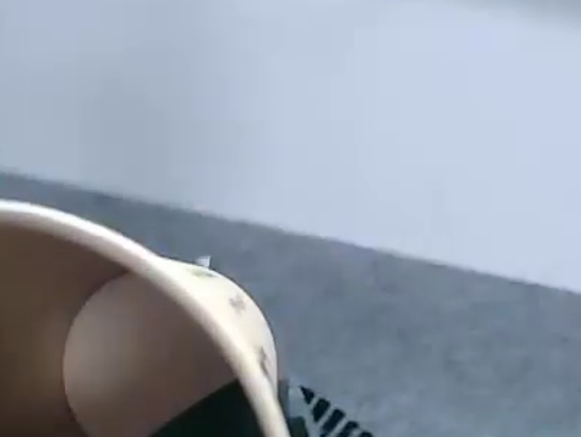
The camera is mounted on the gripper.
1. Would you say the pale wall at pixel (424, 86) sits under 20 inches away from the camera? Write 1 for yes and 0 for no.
1
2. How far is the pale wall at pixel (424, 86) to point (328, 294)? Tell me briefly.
6.0 inches
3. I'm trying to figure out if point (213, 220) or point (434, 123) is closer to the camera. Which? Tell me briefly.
Point (434, 123) is closest.
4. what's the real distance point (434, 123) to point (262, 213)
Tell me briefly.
It comes to 5.8 inches.
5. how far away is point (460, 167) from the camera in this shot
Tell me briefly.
That's 16.3 inches.
